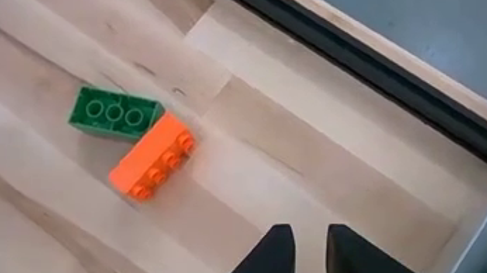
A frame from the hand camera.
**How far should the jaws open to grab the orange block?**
3.3 centimetres

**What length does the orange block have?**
6.4 centimetres

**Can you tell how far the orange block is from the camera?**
32.4 centimetres

